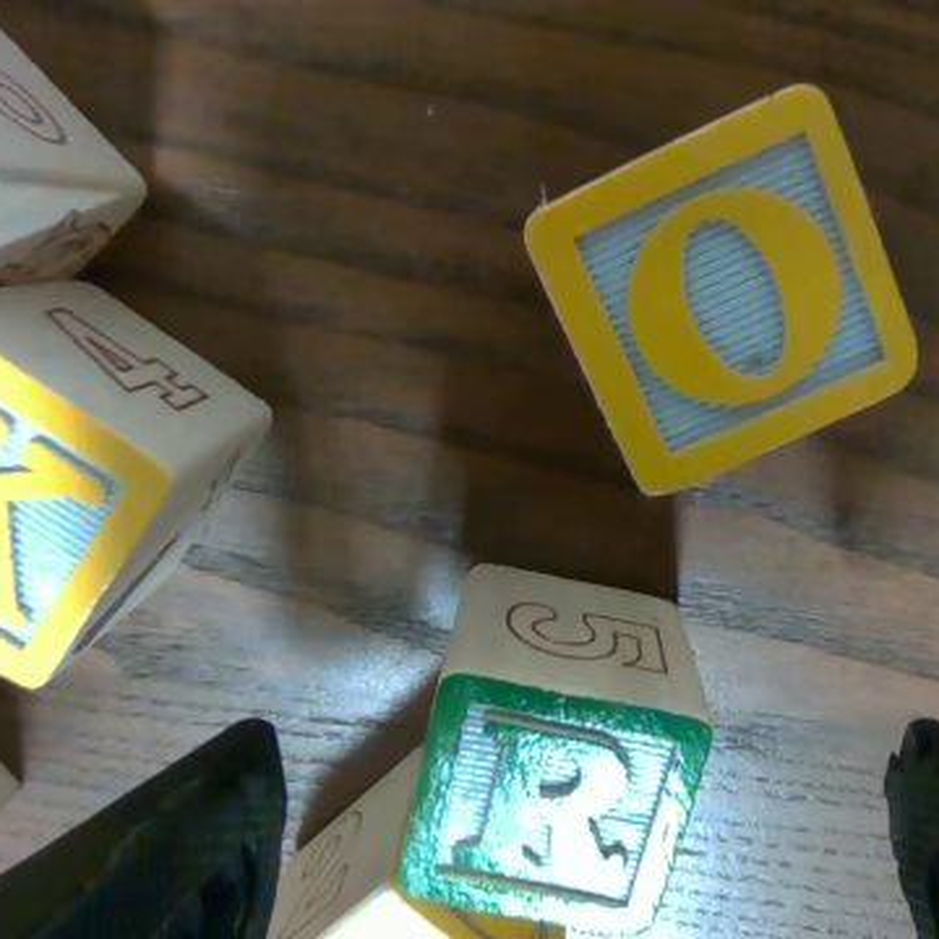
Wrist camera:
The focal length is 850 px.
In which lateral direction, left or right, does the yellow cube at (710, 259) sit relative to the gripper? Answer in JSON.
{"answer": "right"}
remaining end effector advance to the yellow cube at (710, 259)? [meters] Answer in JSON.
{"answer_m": 0.007}
